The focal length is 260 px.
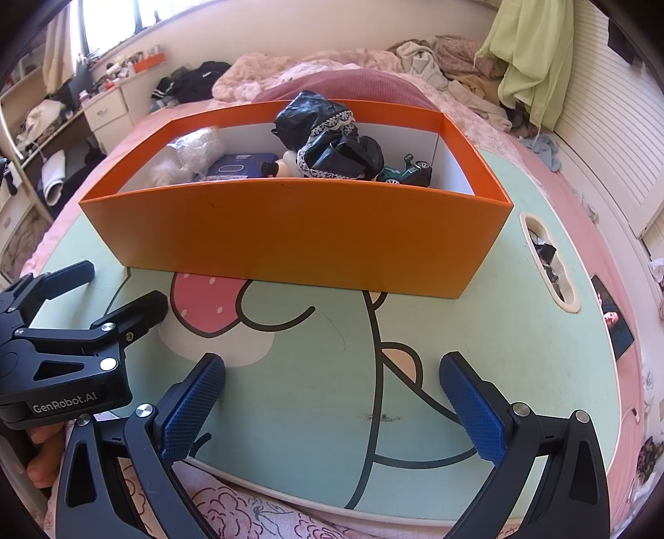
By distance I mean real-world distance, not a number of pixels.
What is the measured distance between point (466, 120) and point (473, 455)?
0.842 meters

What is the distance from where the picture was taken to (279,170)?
0.565 ft

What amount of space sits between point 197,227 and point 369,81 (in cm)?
36.7

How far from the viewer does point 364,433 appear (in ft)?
0.350

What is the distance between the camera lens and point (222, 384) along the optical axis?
0.376ft

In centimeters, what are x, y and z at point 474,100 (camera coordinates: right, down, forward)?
(60.0, -77.0, 75.1)

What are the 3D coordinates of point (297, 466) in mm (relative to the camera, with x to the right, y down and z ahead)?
(-16, 86, 97)

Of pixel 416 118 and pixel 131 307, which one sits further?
pixel 416 118

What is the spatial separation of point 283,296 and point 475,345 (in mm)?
118

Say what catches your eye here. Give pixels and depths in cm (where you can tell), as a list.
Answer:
- green toy car [409, 172]
- phone [613, 327]
- blue flat box [240, 165]: 21.1 cm
- clear crumpled plastic wrap [197, 145]
- orange box [290, 236]: 12.3 cm
- mint-green lap table [477, 331]: 13.5 cm

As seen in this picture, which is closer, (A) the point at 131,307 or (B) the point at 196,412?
(B) the point at 196,412

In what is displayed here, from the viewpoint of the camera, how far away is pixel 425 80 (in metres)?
0.821

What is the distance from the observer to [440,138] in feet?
0.597

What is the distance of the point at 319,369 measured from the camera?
0.414ft

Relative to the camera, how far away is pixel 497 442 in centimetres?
6.2

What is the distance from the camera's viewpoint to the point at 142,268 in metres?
0.166

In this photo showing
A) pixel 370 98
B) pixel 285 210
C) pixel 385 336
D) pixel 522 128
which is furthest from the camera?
pixel 522 128

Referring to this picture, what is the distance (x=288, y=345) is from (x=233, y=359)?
1.27 inches
